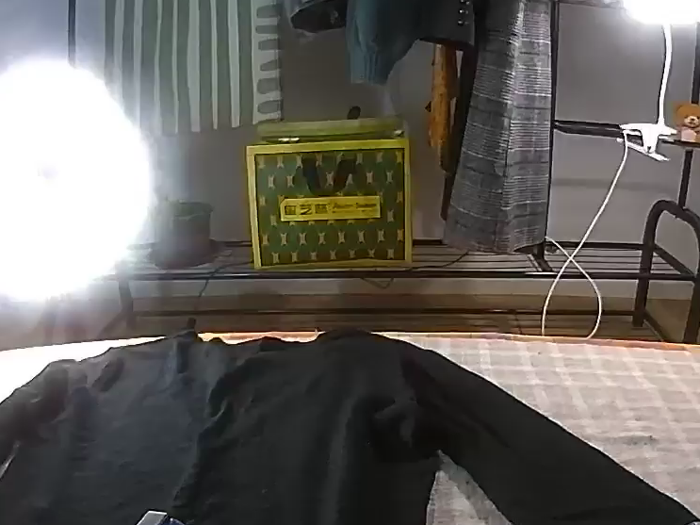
If an object sitting exactly at the photo's centre swapped places with the black metal rack near (643,261), which way would that object move, right or left?
=> Right.
Laying a cloth over one half of the frame, left or right, which half leaves the very bright lamp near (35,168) uncovered?
=> Right.
Pushing the very bright lamp rightward: does that bring it nearer the image centre?
=> Yes.
